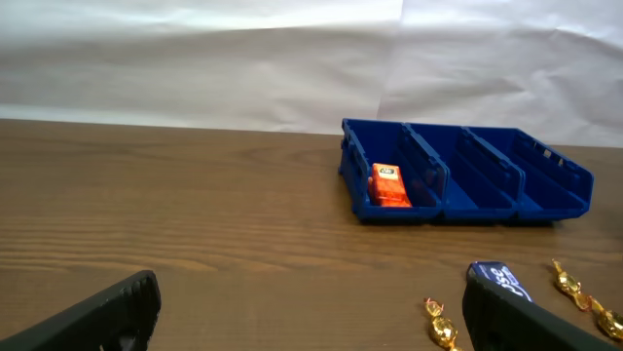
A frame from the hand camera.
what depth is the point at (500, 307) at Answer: approx. 7.5 centimeters
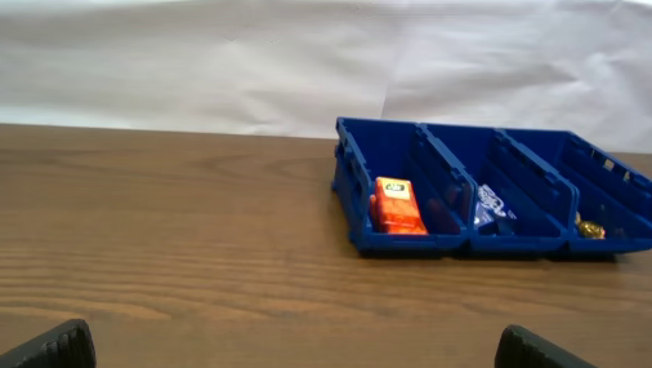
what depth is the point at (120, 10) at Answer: approx. 50.5 centimeters
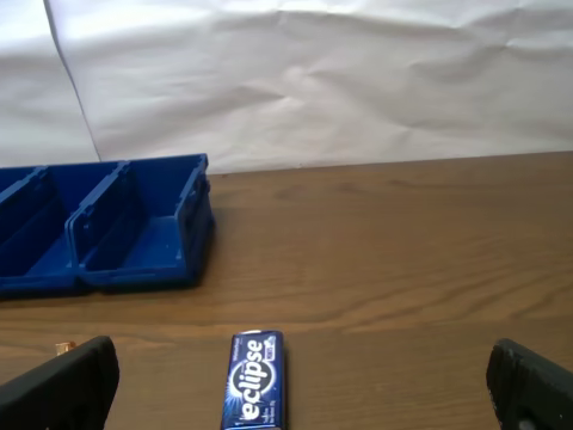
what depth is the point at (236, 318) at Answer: approx. 34.8 centimeters
